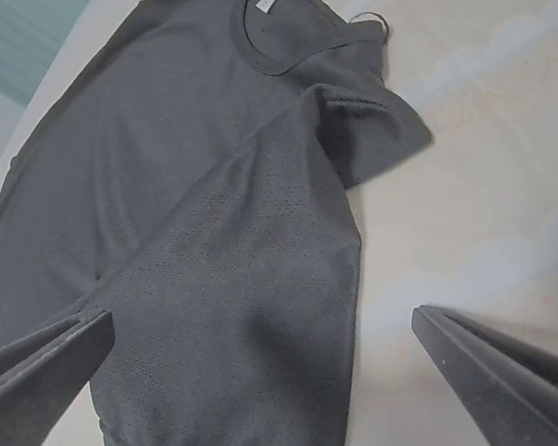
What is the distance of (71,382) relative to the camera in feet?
0.24

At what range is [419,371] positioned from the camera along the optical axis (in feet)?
0.32

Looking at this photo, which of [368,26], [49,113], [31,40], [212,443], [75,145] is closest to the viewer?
[212,443]

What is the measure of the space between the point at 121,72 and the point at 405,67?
335 mm

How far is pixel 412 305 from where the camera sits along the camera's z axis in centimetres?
10.4

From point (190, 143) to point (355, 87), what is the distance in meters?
0.11

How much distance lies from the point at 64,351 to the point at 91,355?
0.01 m

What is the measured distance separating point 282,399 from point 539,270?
0.298 ft

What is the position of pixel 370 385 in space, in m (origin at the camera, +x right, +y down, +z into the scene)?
(0.029, 0.053, 0.103)

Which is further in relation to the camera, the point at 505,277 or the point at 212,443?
the point at 212,443

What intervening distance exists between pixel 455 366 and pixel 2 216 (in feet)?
1.92

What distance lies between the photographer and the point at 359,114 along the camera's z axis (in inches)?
5.24

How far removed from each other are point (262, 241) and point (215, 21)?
0.710 feet

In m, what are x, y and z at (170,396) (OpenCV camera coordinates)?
(-0.045, 0.076, 0.133)

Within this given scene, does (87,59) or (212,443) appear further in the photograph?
(87,59)

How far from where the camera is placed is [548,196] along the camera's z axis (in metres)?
0.09

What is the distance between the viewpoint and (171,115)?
22.7 centimetres

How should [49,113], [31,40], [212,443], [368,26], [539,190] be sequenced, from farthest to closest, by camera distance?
1. [31,40]
2. [49,113]
3. [368,26]
4. [212,443]
5. [539,190]

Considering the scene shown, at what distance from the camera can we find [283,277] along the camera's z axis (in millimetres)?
127

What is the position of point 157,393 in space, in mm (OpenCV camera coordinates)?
(-51, 77, 136)

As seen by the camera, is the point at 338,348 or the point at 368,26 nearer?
the point at 338,348

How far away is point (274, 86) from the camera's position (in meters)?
0.17

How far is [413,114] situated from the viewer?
12.0 cm
